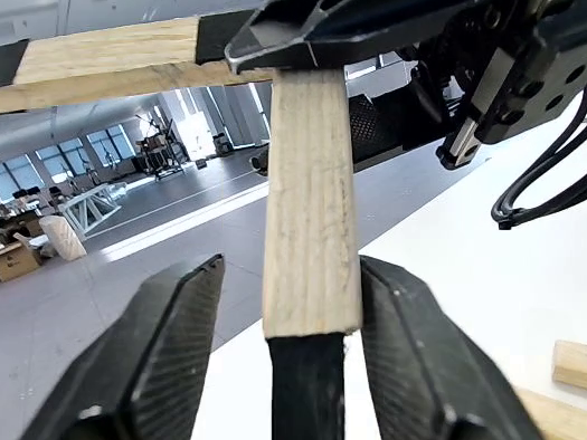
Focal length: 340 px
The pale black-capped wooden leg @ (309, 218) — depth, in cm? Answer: About 8.8 centimetres.
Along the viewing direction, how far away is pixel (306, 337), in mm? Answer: Roughly 77 millimetres.
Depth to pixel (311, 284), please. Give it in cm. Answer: It's roughly 8.1 centimetres from the lens.
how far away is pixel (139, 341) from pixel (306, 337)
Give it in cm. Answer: Just about 3.6 centimetres.
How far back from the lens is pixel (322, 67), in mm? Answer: Pixel (322, 67) sits about 104 millimetres away.
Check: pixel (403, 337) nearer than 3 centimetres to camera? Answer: no
